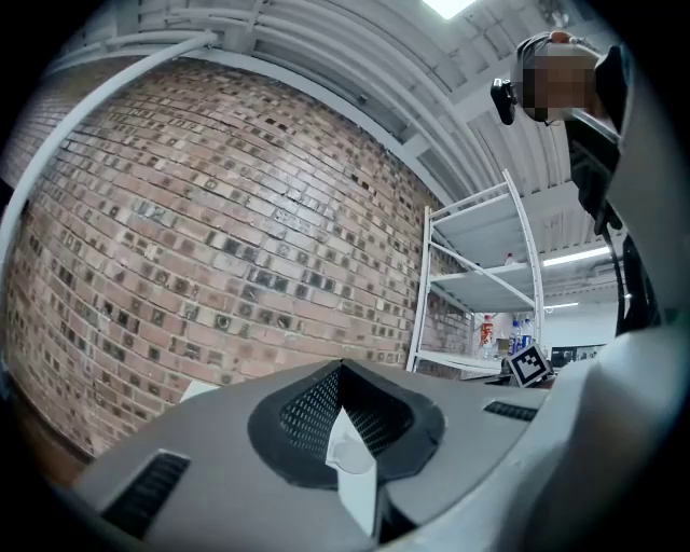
> Which one's further back, point 381,125 or point 431,317?
A: point 431,317 B: point 381,125
B
> Please determine whether point 335,174 is closer to the camera than point 463,228.
A: No B: Yes
B
> Give the depth of point 222,307 relative to the camera.
A: 125.6 cm B: 75.2 cm C: 45.0 cm
C
> Point 479,265 closer than 50 cm to the lens?
A: No B: Yes
A
> Could you estimate how far point 467,284 is from the camera?
A: 146.6 cm B: 80.6 cm
B
